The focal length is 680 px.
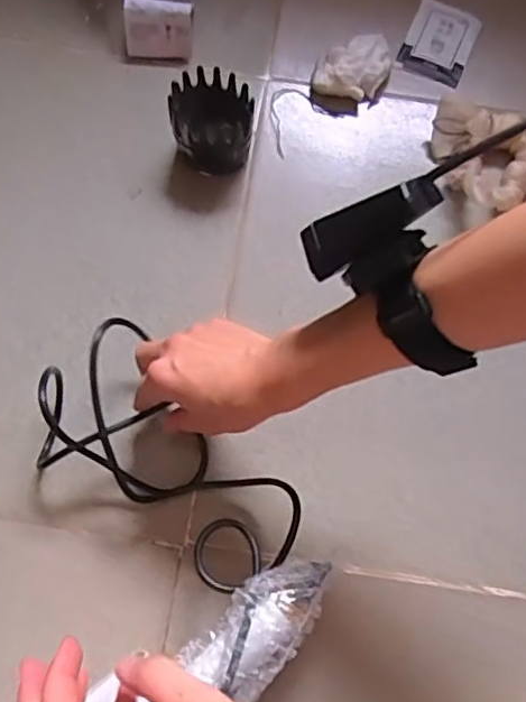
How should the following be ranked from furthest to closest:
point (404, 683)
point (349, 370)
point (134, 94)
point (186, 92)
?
point (134, 94), point (186, 92), point (404, 683), point (349, 370)

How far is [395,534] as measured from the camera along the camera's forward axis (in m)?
0.494

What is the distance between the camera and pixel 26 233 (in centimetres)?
55.6

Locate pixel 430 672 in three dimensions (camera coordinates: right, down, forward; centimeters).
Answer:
(12.0, 23.0, 48.2)

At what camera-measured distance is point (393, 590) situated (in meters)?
0.489

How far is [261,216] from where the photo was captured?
55.8cm

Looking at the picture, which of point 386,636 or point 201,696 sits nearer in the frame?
point 201,696

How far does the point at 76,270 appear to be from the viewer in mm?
546

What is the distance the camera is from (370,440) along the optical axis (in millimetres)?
512

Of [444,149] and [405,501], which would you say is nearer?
[405,501]

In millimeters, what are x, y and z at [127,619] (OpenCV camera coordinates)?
(-95, 189, 476)

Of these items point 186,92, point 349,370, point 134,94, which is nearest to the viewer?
point 349,370

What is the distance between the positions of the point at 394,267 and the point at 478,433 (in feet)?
0.798

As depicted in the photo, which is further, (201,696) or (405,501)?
(405,501)

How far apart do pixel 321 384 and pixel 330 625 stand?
0.209 meters

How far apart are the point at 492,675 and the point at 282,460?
8.40 inches

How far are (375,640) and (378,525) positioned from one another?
0.082 meters

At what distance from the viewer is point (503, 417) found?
52.4 cm

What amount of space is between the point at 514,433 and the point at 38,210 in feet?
1.381

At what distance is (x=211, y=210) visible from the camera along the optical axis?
560 mm

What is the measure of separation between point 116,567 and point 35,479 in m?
0.088

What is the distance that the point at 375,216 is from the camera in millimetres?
324

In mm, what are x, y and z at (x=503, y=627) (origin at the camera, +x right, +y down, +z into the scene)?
(173, 199, 483)
